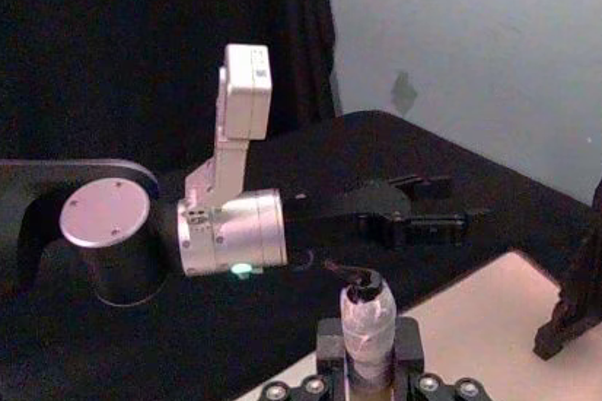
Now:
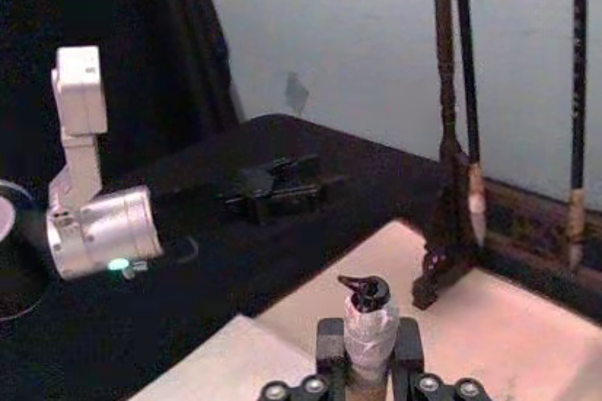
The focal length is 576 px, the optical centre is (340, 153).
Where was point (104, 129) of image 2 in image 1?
[262, 135]
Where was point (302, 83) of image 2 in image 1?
[412, 84]
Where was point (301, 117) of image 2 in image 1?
[405, 118]
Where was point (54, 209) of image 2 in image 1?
[191, 206]
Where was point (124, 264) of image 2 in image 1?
[247, 269]
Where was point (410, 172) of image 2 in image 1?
[526, 198]
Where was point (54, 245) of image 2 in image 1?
[183, 241]
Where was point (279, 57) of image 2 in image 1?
[391, 54]
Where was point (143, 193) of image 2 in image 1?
[276, 198]
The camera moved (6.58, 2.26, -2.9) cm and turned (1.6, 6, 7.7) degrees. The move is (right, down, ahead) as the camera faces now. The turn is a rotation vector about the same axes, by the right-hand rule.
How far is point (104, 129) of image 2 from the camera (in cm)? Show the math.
Match in image 1: (262, 135)
Lens distortion: small
With the camera's turn undone = (262, 135) rotated by (-1.6, -6, -7.7) degrees = (199, 166)
Disparity in x = 199 − 104 = 95 px
Pixels from centre = 199 − 340 = -141 px
Depth = (focal length × move right − pixels from centre × move ahead) ÷ disparity = (576 × 6.58 − (-141) × (-2.9)) ÷ 95 = (3790.08 − 408.9) ÷ 95 = 3381.18 ÷ 95 = 35.6 cm
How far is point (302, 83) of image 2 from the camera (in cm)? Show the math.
Match in image 1: (412, 84)
Lens distortion: small
With the camera's turn undone = (412, 84) rotated by (-1.6, -6, -7.7) degrees = (343, 96)
Disparity in x = 343 − 302 = 41 px
Pixels from centre = 343 − 340 = 3 px
Depth = (focal length × move right − pixels from centre × move ahead) ÷ disparity = (576 × 6.58 − 3 × (-2.9)) ÷ 41 = (3790.08 − (-8.7)) ÷ 41 = 3798.78 ÷ 41 = 92.7 cm
